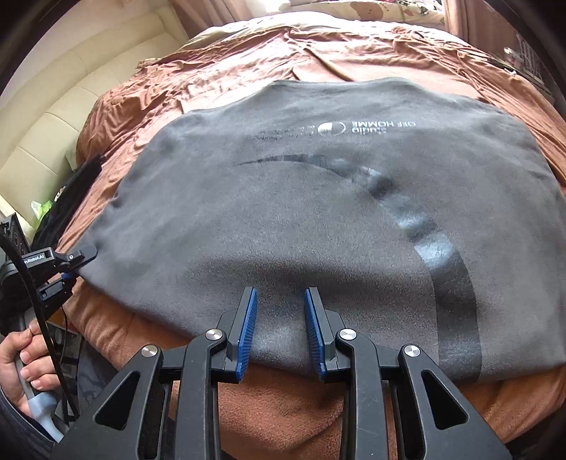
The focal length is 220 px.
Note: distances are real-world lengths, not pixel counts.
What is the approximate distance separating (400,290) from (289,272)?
70 mm

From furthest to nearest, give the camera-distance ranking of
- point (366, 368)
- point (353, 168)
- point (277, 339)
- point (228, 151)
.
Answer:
point (228, 151) > point (353, 168) > point (277, 339) > point (366, 368)

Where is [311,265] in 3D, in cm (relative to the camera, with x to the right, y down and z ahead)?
(1.8, 1.6, 13.6)

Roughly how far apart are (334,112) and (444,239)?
0.186 m

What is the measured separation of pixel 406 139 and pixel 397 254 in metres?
0.122

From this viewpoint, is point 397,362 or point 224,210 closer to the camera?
point 397,362

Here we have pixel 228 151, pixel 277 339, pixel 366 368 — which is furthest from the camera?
pixel 228 151

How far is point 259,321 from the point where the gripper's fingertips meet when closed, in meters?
0.021

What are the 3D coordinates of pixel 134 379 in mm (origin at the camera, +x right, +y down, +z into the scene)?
(-57, 55, 59)

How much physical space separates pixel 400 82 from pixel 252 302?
0.336m

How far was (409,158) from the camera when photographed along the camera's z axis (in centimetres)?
15.9

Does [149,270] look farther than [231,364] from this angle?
Yes

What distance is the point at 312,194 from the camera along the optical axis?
6.66 inches

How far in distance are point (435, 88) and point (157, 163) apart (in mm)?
480

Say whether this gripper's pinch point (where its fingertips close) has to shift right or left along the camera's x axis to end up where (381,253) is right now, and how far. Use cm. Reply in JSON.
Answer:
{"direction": "right", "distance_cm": 6.0}

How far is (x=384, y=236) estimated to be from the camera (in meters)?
0.135

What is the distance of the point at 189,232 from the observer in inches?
7.21

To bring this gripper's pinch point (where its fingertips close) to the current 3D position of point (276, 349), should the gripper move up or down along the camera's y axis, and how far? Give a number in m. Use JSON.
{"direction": "down", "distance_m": 0.028}

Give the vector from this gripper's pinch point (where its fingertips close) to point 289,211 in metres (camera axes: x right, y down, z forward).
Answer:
(0.005, -0.057, 0.036)

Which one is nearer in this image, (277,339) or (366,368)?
(366,368)

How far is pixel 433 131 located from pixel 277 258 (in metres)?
0.202

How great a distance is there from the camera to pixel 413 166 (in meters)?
0.154

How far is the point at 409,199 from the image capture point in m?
0.143

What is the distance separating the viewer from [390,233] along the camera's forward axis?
0.135 meters

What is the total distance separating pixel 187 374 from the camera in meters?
0.063

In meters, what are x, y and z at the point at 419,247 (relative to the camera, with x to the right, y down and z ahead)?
(0.088, 0.006, 0.123)

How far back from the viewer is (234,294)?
144 mm
